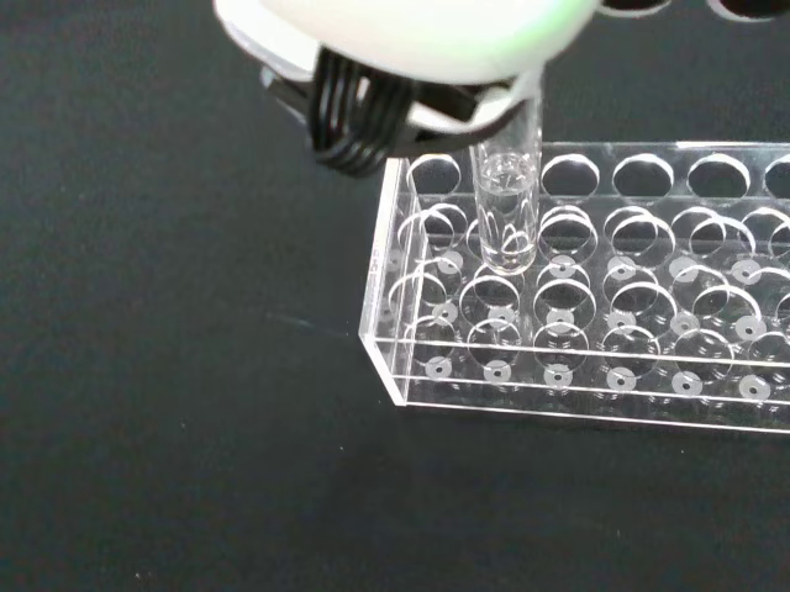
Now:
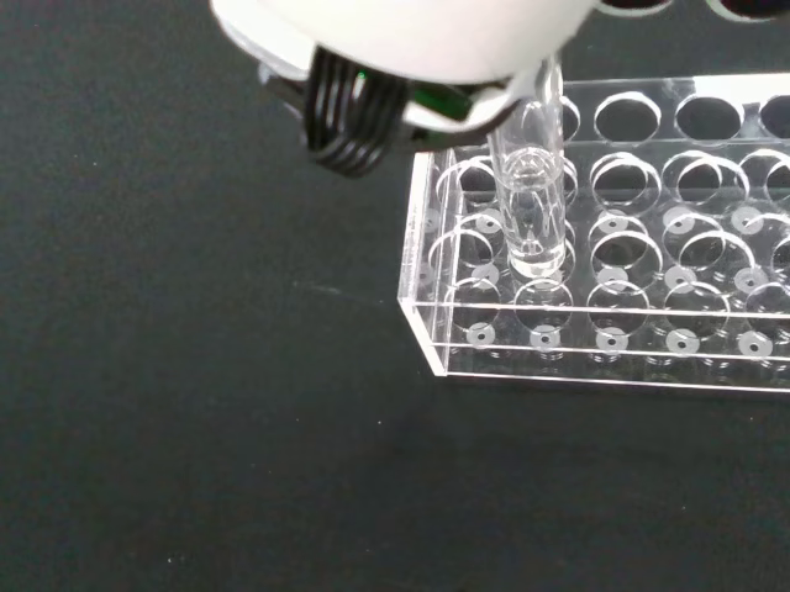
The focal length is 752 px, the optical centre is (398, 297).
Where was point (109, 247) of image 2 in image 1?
[91, 275]
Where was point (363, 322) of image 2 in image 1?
[330, 353]
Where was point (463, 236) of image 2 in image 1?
[424, 277]
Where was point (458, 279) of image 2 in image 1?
[419, 316]
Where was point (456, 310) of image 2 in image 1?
[415, 346]
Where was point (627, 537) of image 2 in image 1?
[567, 559]
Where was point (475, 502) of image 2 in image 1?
[429, 525]
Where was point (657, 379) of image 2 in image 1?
[604, 413]
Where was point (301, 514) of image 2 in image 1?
[265, 534]
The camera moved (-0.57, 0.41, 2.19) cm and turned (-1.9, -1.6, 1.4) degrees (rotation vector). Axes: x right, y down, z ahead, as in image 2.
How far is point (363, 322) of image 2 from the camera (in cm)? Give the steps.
Match in image 1: (330, 353)
Lens distortion: small
Without the rotation = (330, 353) rotated by (1.9, 1.6, -1.4) degrees = (352, 329)
Parallax in x = 352 - 363 = -11 px
Pixels from centre = 352 - 398 = -46 px
Depth = (focal length * move right - pixels from centre * move ahead) / parallax = (752 * (-0.57) - (-46) * 2.19) / (-11) = (-428.64 - (-100.74)) / (-11) = -327.9 / (-11) = 29.8 cm
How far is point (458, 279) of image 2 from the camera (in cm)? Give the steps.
Match in image 1: (419, 316)
Lens distortion: small
Without the rotation = (419, 316) rotated by (1.9, 1.6, -1.4) degrees = (440, 290)
Parallax in x = 440 - 458 = -18 px
Pixels from centre = 440 - 398 = 42 px
Depth = (focal length * move right - pixels from centre * move ahead) / parallax = (752 * (-0.57) - 42 * 2.19) / (-18) = (-428.64 - 91.98) / (-18) = -520.62 / (-18) = 28.9 cm
